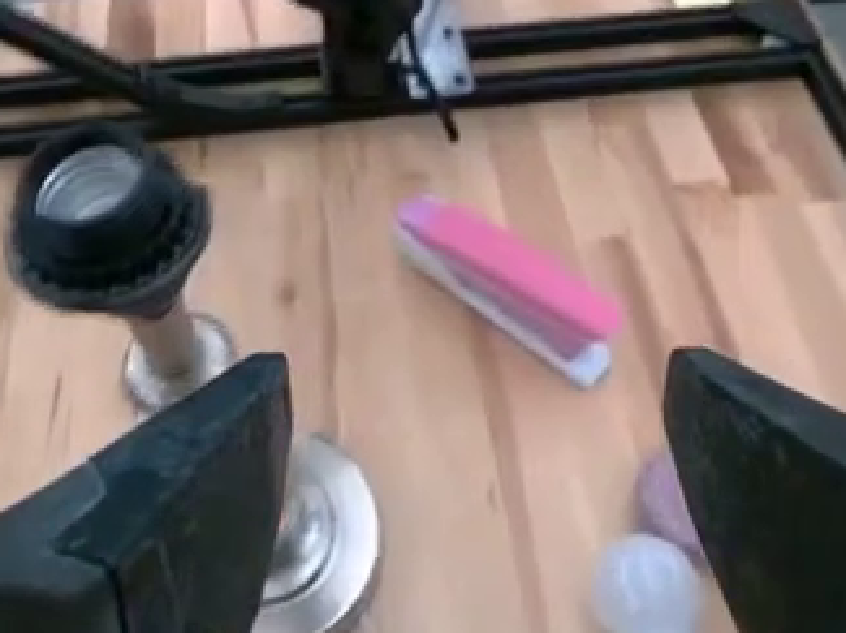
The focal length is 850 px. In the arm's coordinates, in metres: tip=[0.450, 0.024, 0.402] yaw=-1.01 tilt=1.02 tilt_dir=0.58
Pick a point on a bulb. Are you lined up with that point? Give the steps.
Bulb: at (649, 597)
Spot straight below the gripper: below the image
Error right in the image: about 0.099 m
Error up in the image: about 0.068 m
Image right, in the arm's axes = (cos(yaw), sin(yaw)) = (cos(-1.01), sin(-1.01)) = (0.532, -0.847)
Image up, in the arm's axes = (-sin(yaw), cos(yaw)) = (0.847, 0.532)
Move = error right * image right + error up * image up = 0.099 * (0.532, -0.847) + 0.068 * (0.847, 0.532) = (0.110, -0.048) m
Target = tip + move = (0.450, 0.024) + (0.110, -0.048) = (0.560, -0.024) m
Length of the move = sqrt(0.110^2 + (-0.048)^2) = 0.120 m
Lined up (within 0.02 m)? 0.120 >= 0.02, so no
